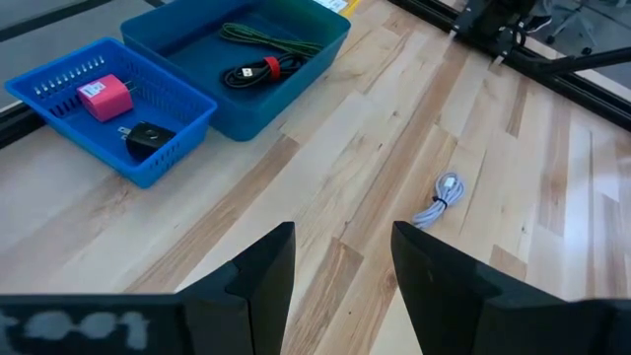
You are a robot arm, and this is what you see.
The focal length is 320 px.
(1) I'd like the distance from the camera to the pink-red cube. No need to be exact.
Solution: 0.33 m
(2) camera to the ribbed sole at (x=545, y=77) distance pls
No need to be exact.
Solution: not in the image
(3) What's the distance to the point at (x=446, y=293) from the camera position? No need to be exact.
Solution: 0.07 m
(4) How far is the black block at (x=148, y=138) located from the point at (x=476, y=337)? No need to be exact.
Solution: 0.33 m
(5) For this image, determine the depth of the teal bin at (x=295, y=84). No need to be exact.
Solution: 0.39 m
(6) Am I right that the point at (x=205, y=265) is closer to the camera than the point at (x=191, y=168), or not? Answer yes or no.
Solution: yes
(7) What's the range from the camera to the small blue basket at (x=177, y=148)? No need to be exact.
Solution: 0.32 m
